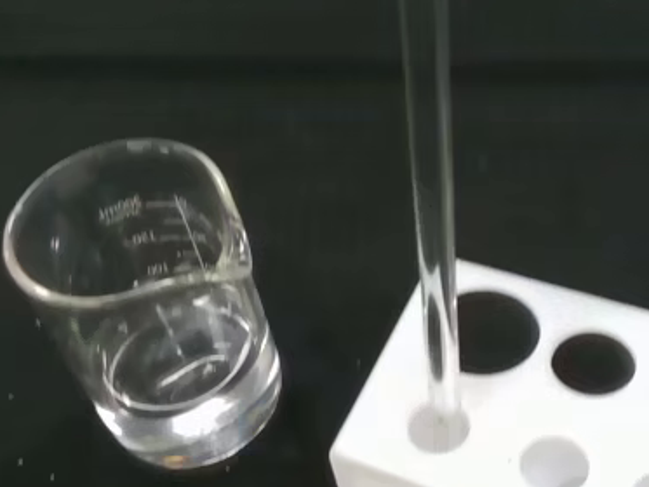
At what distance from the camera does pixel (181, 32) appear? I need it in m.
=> Depth: 0.538 m.
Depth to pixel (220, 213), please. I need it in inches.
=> 13.0 in from the camera.
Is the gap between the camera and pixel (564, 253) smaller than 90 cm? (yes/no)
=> Yes.
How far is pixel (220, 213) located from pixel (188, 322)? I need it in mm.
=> Best guess: 35 mm.
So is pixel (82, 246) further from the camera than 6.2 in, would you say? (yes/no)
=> Yes.
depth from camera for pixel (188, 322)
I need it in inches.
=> Its depth is about 13.0 in.
